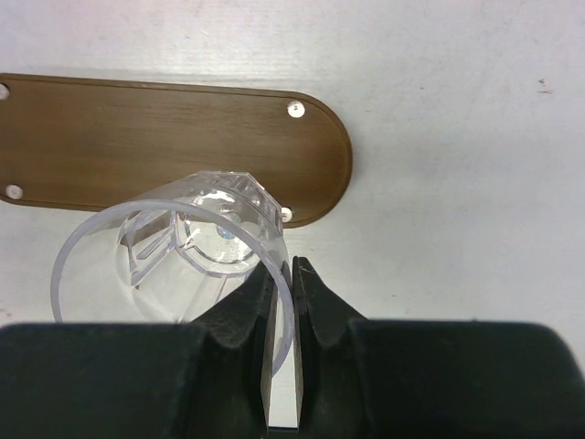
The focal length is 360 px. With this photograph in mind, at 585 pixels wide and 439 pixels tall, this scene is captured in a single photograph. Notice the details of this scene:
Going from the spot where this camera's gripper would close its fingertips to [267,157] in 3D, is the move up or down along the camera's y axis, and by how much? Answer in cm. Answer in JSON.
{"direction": "up", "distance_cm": 6.3}

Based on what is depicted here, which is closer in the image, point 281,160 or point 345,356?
point 345,356

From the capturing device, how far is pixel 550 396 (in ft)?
0.097

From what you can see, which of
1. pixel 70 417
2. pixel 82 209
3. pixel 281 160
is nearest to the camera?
pixel 70 417

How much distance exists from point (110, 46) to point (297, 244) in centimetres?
21.7

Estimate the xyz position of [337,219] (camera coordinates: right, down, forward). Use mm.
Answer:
(39, 1, 299)

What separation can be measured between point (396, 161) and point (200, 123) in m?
0.153

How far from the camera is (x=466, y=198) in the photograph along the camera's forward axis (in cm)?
28.8

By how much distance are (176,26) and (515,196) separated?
0.972ft

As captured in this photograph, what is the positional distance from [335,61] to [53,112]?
0.706ft

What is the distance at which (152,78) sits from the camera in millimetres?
282

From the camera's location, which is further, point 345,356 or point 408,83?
point 408,83

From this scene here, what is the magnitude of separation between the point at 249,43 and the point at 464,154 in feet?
0.615

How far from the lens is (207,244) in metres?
0.192

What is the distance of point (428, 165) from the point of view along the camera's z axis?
0.284 metres

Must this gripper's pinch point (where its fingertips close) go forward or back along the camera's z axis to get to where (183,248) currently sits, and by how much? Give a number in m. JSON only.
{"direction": "forward", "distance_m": 0.036}

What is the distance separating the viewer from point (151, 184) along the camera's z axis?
27.6 cm

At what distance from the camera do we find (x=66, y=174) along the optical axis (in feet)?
0.911

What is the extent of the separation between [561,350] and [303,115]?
239mm

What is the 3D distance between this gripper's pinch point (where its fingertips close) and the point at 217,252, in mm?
59

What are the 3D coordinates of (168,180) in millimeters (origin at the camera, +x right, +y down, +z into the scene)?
(-93, -29, 274)

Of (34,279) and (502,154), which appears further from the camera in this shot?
(34,279)

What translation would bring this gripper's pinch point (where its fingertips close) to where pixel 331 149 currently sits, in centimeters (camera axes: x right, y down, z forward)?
(3.2, -6.8, 11.1)

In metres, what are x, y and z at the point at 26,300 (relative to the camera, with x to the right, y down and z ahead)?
(-0.251, 0.078, 0.338)

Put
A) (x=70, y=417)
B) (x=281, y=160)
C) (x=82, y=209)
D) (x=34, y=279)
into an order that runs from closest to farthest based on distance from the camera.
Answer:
(x=70, y=417)
(x=281, y=160)
(x=82, y=209)
(x=34, y=279)

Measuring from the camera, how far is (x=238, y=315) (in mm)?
84

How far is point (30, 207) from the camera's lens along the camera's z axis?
315mm
